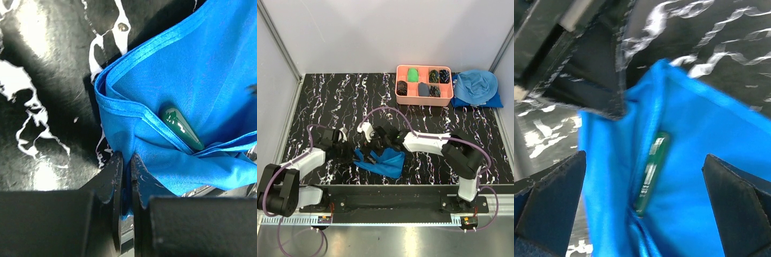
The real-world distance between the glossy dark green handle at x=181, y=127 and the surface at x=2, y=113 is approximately 0.124 metres.
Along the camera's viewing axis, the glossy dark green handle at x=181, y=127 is 0.168 metres out.
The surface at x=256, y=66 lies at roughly 0.201 metres from the camera.
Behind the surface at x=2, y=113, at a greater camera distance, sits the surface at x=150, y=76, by 0.040 metres.
